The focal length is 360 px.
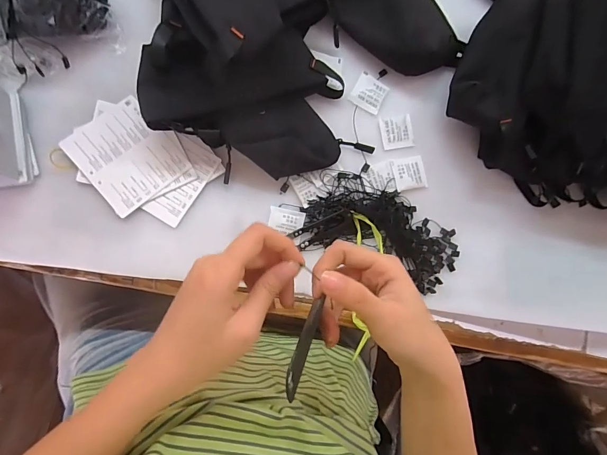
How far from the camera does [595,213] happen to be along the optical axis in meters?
0.465

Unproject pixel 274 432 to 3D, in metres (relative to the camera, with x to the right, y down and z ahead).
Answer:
(-0.024, 0.168, 0.299)

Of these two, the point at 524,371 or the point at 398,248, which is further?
the point at 524,371

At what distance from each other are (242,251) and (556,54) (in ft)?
1.218

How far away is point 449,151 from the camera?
446 millimetres

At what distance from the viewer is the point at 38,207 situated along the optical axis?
0.374 metres

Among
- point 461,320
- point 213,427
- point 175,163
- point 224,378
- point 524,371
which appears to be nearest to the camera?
point 213,427

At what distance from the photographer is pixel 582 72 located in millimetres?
339

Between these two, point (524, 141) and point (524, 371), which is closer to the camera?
point (524, 141)

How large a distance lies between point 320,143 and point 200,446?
0.306 meters

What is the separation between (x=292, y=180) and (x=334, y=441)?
0.854ft

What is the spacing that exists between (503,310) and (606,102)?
0.815ft

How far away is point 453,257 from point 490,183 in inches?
4.25

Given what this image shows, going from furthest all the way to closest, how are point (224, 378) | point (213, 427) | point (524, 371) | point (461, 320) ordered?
1. point (524, 371)
2. point (461, 320)
3. point (224, 378)
4. point (213, 427)

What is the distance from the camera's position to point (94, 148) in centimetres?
37.8

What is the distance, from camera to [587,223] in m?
0.461

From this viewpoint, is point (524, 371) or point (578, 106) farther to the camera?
point (524, 371)

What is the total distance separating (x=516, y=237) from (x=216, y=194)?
36.8 cm

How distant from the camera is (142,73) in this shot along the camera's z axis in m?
0.346

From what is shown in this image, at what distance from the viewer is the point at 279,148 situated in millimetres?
387

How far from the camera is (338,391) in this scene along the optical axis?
38.7 centimetres

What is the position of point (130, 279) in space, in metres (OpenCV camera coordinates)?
(-0.181, 0.054, 0.383)

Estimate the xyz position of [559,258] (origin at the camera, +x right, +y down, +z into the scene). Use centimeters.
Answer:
(32.2, 3.9, 45.9)
